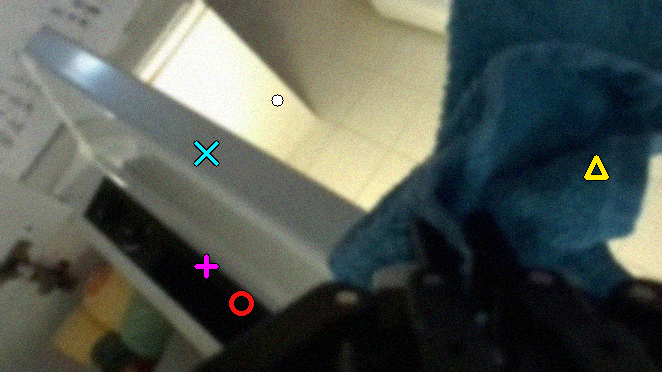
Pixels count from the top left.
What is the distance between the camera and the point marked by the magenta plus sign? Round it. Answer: 57 cm.
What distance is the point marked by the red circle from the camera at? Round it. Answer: Maybe 54 cm.
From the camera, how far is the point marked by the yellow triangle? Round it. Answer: I'd say 15 cm.
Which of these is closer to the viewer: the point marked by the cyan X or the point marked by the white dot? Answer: The point marked by the cyan X sits closer.
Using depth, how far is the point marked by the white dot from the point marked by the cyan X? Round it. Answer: Best guess: 55 cm.
